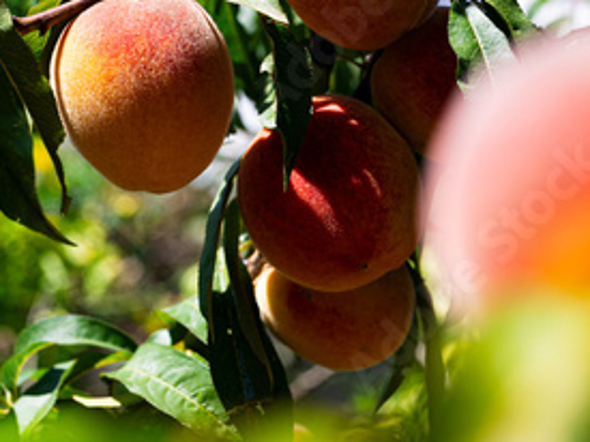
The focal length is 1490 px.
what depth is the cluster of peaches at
Seen from the camera, the cluster of peaches lies at a depth of 59.1 centimeters.
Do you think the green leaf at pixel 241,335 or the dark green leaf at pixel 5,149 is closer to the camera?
Out of the green leaf at pixel 241,335 and the dark green leaf at pixel 5,149, closest to the camera is the dark green leaf.
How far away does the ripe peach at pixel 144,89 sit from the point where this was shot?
The depth at the ripe peach at pixel 144,89 is 56.0 centimeters.
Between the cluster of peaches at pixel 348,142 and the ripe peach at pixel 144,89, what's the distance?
The straight-line distance between the cluster of peaches at pixel 348,142 and the ripe peach at pixel 144,89 is 8.7 centimeters.
